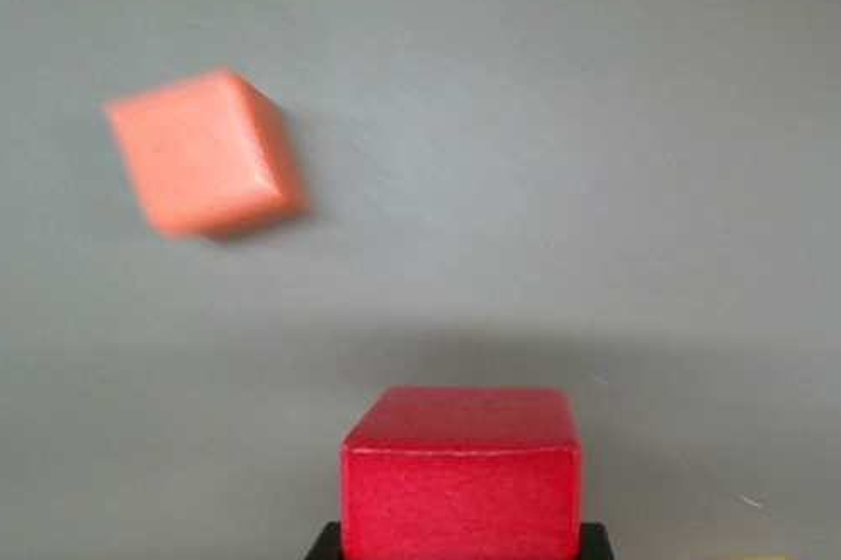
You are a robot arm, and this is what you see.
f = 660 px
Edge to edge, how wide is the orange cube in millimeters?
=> Just about 63 millimeters.
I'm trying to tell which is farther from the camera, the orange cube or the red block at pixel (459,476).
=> The orange cube is farther.
